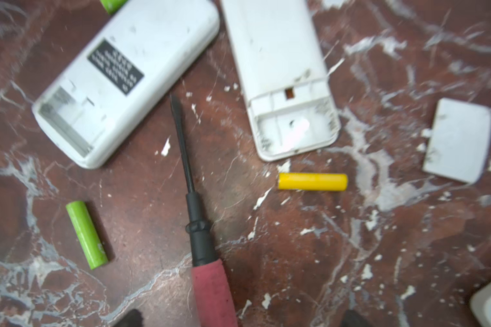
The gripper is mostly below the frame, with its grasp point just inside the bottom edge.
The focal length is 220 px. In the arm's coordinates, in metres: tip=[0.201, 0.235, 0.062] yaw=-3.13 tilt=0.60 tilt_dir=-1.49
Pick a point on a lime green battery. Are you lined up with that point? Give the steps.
Lime green battery: at (76, 207)
Going straight down, the gripper lands at: (240, 288)
Offset right in the image ≈ -0.107 m
Offset up in the image ≈ 0.050 m
Image right, in the arm's axes = (cos(yaw), sin(yaw)) = (cos(-3.13), sin(-3.13)) = (-1.000, -0.012)
Image up, in the arm's axes = (-sin(yaw), cos(yaw)) = (0.012, -1.000)
Move = offset right × image right + offset up × image up = -0.107 × (-1.000, -0.012) + 0.050 × (0.012, -1.000) = (0.108, -0.049) m
Target = tip + move = (0.201, 0.235) + (0.108, -0.049) = (0.309, 0.186) m
Length of the move = √(0.108² + (-0.049)²) = 0.119 m
Lined up (within 0.02 m)? 0.119 ≥ 0.02, so no
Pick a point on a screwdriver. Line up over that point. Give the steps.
Screwdriver: at (209, 280)
Going straight down, the gripper lands at: (240, 288)
Offset right in the image ≈ -0.018 m
Offset up in the image ≈ 0.009 m
Image right, in the arm's axes = (cos(yaw), sin(yaw)) = (cos(-3.13), sin(-3.13)) = (-1.000, -0.012)
Image up, in the arm's axes = (-sin(yaw), cos(yaw)) = (0.012, -1.000)
Move = offset right × image right + offset up × image up = -0.018 × (-1.000, -0.012) + 0.009 × (0.012, -1.000) = (0.018, -0.009) m
Target = tip + move = (0.201, 0.235) + (0.018, -0.009) = (0.219, 0.226) m
Length of the move = √(0.018² + (-0.009)²) = 0.02012 m
Already lined up (within 0.02 m)? 0.02012 ≥ 0.02, so no
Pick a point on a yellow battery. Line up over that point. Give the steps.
Yellow battery: at (291, 181)
Going straight down, the gripper lands at: (240, 288)
Offset right in the image ≈ 0.033 m
Offset up in the image ≈ 0.065 m
Image right, in the arm's axes = (cos(yaw), sin(yaw)) = (cos(-3.13), sin(-3.13)) = (-1.000, -0.012)
Image up, in the arm's axes = (-sin(yaw), cos(yaw)) = (0.012, -1.000)
Move = offset right × image right + offset up × image up = 0.033 × (-1.000, -0.012) + 0.065 × (0.012, -1.000) = (-0.032, -0.065) m
Target = tip + move = (0.201, 0.235) + (-0.032, -0.065) = (0.169, 0.170) m
Length of the move = √((-0.032)² + (-0.065)²) = 0.072 m
Already lined up (within 0.02 m)? 0.072 ≥ 0.02, so no
